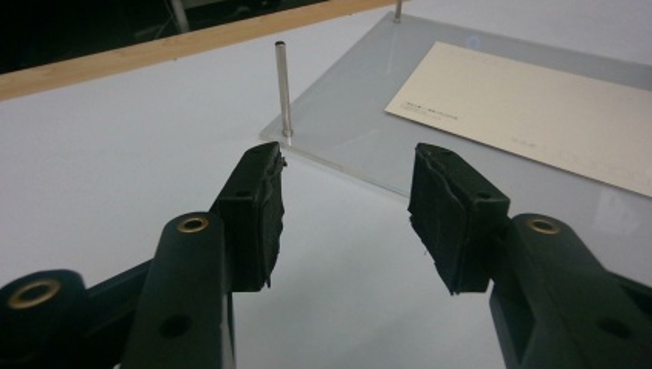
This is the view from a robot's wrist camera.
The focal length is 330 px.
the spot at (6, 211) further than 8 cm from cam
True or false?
true
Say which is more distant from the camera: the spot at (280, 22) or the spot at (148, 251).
spot at (280, 22)
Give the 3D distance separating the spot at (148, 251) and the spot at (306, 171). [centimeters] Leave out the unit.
10.4
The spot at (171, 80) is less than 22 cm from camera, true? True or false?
false
